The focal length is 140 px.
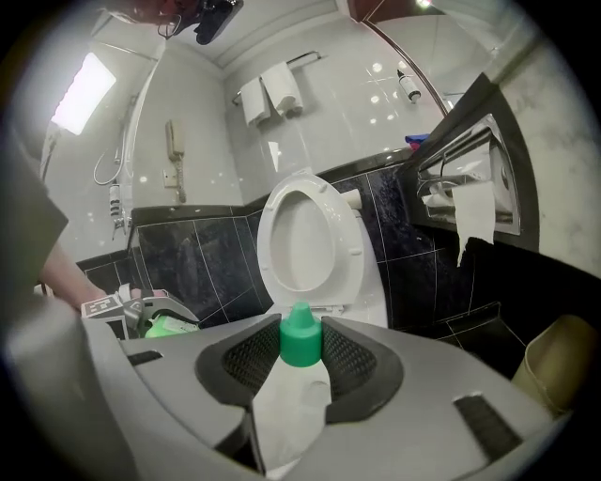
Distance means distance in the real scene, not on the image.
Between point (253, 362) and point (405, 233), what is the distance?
2.223ft

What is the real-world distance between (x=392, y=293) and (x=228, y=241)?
2.796 feet

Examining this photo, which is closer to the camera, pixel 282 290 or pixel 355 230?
pixel 355 230

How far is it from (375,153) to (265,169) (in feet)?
1.832

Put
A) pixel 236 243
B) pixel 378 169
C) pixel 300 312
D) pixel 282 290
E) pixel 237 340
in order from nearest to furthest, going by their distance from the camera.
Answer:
pixel 237 340, pixel 300 312, pixel 282 290, pixel 378 169, pixel 236 243

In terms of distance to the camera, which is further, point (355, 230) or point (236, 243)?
point (236, 243)

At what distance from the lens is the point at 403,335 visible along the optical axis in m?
0.061

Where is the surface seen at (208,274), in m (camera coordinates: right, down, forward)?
(-0.402, 0.140, 0.540)

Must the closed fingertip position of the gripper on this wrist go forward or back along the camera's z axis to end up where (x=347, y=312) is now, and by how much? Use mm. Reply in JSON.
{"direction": "forward", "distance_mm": 278}

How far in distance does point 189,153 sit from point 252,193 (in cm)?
39.4

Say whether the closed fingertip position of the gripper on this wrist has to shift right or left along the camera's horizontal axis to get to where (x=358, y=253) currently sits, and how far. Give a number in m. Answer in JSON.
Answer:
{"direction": "right", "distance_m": 0.154}

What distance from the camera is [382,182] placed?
53.5 centimetres

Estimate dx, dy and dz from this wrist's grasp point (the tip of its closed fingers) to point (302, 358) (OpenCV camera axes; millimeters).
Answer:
(7, 36, -15)

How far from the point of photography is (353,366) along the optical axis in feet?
0.204

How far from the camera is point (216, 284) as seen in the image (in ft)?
1.843

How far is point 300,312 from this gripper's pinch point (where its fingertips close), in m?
0.011

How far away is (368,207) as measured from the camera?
1.893 feet

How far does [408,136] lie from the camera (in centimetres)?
32.8

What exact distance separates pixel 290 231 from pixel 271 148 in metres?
0.523

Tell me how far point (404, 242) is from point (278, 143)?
31.16 inches

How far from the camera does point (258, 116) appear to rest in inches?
22.79

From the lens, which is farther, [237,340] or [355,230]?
[355,230]

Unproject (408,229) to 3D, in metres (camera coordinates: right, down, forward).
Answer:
(0.460, -0.054, 0.528)

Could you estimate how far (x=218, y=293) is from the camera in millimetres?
560

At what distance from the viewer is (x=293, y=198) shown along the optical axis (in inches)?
18.26

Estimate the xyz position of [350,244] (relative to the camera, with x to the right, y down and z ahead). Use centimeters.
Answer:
(12.8, 0.7, 36.4)

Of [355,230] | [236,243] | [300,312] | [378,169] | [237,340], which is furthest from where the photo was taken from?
[236,243]
